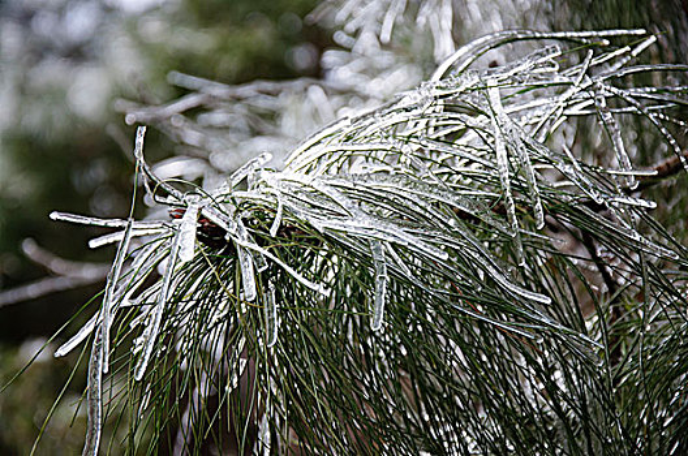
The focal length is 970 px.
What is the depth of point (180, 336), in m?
0.568
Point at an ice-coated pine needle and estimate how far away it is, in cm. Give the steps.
Location: (111, 293)
Endpoints: (103, 371), (129, 219)
Apparent size = sqrt((129 - 103)^2 + (371 - 219)^2) = 154 px
True size ≈ 7.6 cm
Distance = focal length * true size / apparent size = 970 * 7.6 / 154 = 47.9 cm
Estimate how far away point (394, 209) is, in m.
0.561
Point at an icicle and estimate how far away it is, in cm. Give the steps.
Location: (504, 170)
Endpoints: (491, 85), (520, 265)
Apparent size = sqrt((520 - 491)^2 + (265 - 85)^2) = 182 px
True size ≈ 9.9 cm
Distance = focal length * true size / apparent size = 970 * 9.9 / 182 = 52.8 cm
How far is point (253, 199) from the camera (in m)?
0.554
